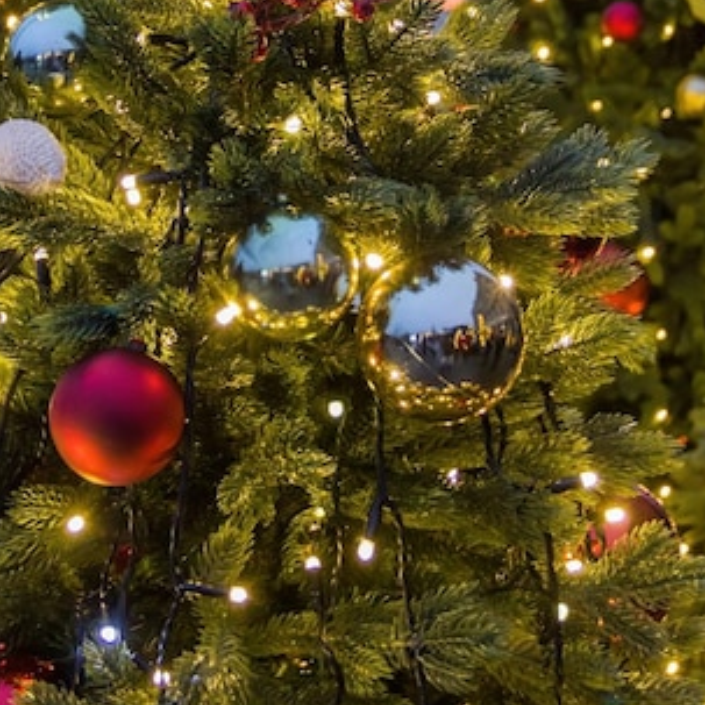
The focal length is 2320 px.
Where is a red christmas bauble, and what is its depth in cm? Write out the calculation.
Pixel: (117, 417)
Edges: (77, 473), (157, 361)
Apparent size = sqrt((157 - 77)**2 + (473 - 361)**2) = 138 px
True size ~ 8.0 cm
Depth = focal length * true size / apparent size = 2320 * 8.0 / 138 = 134.5 cm
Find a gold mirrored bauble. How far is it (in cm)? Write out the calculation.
Pixel: (443, 340)
Edges: (364, 352), (520, 326)
Apparent size = sqrt((520 - 364)**2 + (352 - 326)**2) = 158 px
True size ~ 9.5 cm
Depth = focal length * true size / apparent size = 2320 * 9.5 / 158 = 139.5 cm
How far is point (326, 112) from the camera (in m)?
1.490
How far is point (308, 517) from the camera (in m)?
1.443
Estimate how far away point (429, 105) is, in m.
1.518
